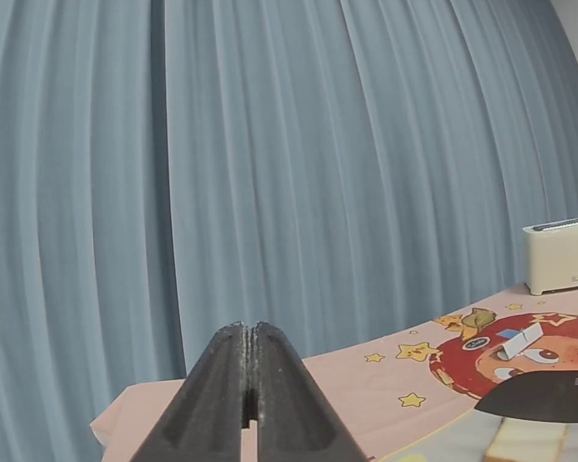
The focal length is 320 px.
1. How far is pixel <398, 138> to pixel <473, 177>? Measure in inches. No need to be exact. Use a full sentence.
The distance separating pixel <398, 138> and pixel <473, 177> is roughly 18 in.
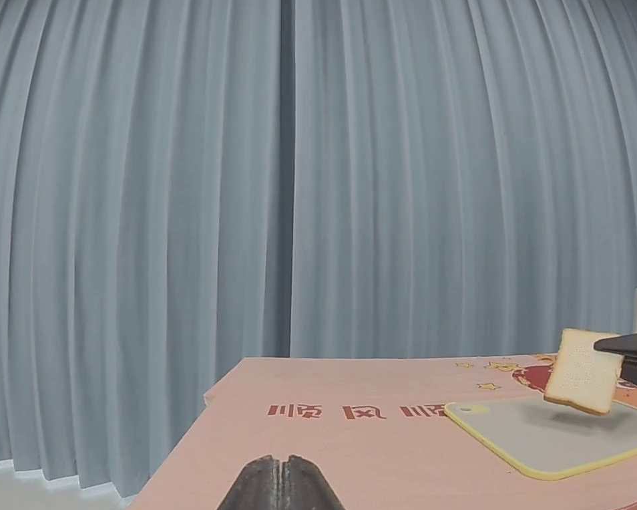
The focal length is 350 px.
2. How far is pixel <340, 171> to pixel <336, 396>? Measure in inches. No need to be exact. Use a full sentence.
The distance separating pixel <340, 171> and pixel <336, 396> is roughly 38 in.
